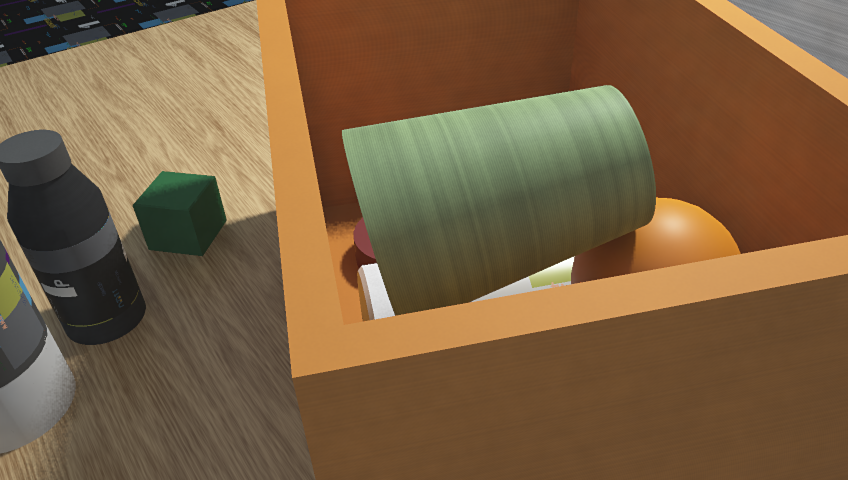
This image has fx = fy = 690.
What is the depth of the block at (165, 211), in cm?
43.5
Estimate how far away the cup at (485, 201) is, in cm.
21.0
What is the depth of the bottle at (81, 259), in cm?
36.5
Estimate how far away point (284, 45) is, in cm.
27.8
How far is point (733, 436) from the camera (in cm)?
20.5
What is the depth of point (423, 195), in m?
0.201
